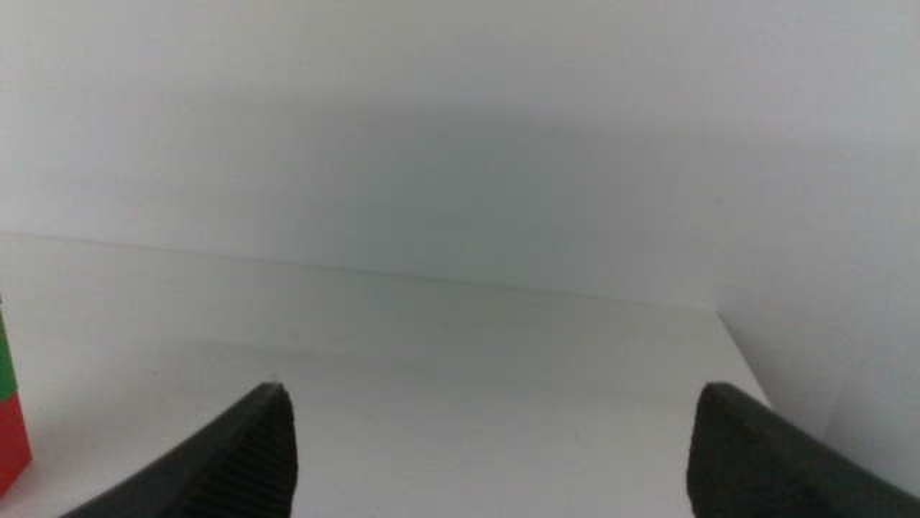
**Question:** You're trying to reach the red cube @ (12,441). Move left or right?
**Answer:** Relative to my fingers, the red cube @ (12,441) is on my left.

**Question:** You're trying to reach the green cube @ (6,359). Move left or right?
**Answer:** Relative to my fingers, the green cube @ (6,359) is on my left.

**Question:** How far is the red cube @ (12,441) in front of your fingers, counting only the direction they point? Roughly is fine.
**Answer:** The red cube @ (12,441) lies ahead of the gripper tips, along the gripper axis, by 20 cm.

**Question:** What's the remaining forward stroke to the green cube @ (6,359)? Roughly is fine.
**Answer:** The approach-axis offset between the TCP and the green cube @ (6,359) is 20 cm.

